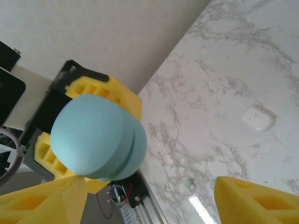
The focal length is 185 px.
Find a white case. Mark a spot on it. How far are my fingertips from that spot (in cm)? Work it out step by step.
Where the fingertips would meet: pixel (150, 183), depth ~ 9.3 cm
White case: pixel (258, 117), depth ~ 38.2 cm
Ahead = object depth - fingertip depth = 38.2 - 9.3 = 28.9 cm
Right of the fingertips ~ 22.6 cm
Down from the fingertips ~ -2.6 cm
Distance = sqrt(ahead**2 + right**2 + down**2) = sqrt(28.9**2 + 22.6**2 + (-2.6)**2) = 36.8 cm
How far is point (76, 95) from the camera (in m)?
0.140
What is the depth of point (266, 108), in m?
0.397
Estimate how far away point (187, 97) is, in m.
0.564
